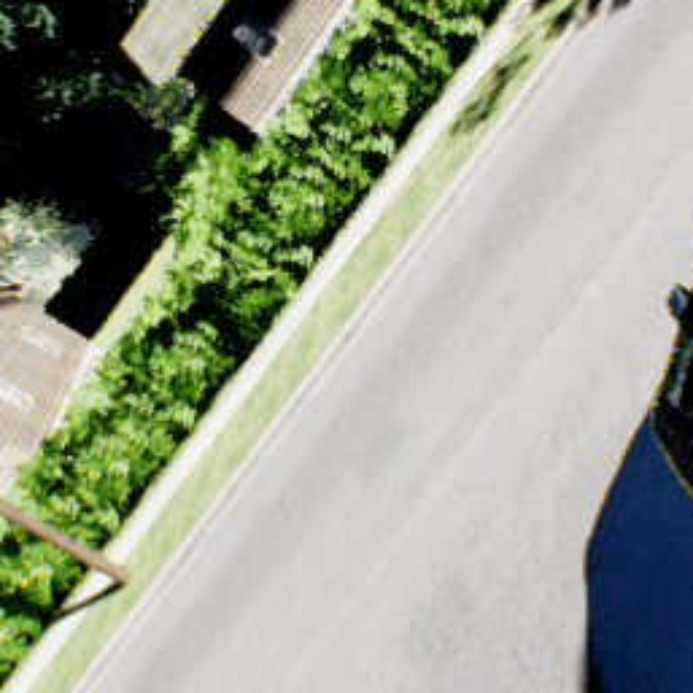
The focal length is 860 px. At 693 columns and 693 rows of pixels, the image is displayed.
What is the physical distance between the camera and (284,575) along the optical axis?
9.46 meters

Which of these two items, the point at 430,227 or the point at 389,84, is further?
the point at 389,84

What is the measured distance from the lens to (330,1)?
91.6ft

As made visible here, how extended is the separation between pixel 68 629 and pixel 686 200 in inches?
510

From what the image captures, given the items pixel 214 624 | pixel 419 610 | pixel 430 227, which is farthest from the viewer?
pixel 430 227

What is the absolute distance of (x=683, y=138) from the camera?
7.33 meters

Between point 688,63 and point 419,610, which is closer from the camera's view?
point 419,610

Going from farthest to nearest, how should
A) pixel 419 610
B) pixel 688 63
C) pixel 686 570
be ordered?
1. pixel 688 63
2. pixel 419 610
3. pixel 686 570

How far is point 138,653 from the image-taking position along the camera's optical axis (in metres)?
12.1

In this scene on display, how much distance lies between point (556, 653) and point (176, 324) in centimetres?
1113

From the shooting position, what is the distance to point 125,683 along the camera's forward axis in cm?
1189

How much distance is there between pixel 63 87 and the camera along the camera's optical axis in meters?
38.6

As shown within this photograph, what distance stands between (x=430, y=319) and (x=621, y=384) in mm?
3751

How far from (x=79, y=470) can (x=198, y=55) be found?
667 inches

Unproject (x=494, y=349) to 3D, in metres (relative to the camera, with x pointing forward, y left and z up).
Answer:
(8.20, -1.38, 0.03)

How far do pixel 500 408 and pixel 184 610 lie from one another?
5874 mm

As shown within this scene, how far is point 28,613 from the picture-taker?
56.8 ft

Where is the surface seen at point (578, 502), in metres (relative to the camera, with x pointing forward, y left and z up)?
(6.06, -1.55, -0.99)

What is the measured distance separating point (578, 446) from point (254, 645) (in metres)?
4.40

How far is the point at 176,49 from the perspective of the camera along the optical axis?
89.3 ft

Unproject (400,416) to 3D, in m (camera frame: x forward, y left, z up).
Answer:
(9.15, -0.55, -0.65)

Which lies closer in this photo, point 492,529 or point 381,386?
point 492,529

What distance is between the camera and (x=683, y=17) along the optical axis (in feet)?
28.0
